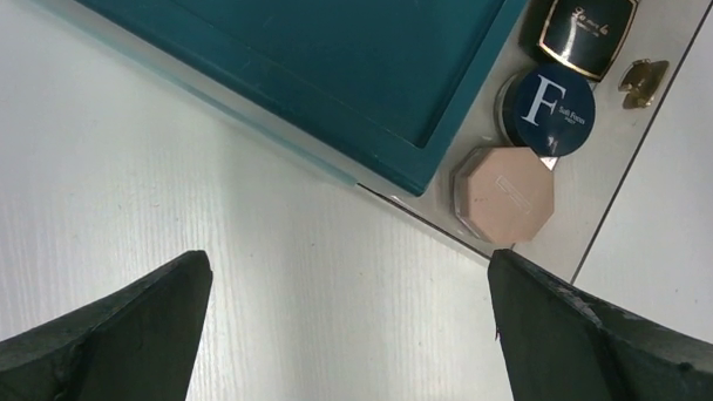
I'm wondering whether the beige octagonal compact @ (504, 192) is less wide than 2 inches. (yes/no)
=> No
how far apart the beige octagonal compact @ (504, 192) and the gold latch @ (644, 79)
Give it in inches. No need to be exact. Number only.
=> 5
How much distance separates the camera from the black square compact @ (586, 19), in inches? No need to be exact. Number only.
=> 14
